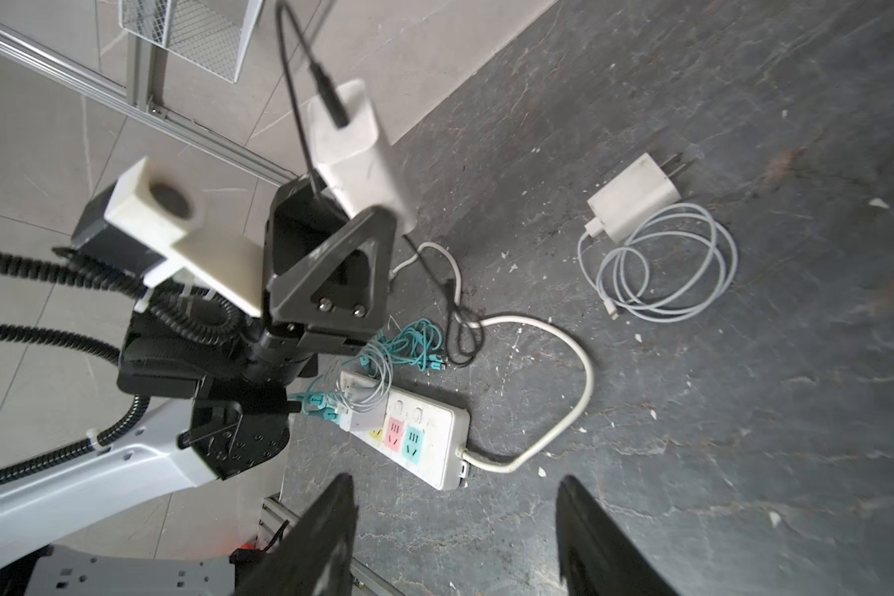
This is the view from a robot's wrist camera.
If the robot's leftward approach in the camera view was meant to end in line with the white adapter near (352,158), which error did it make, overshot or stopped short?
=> stopped short
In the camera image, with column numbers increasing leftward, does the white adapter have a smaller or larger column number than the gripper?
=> larger
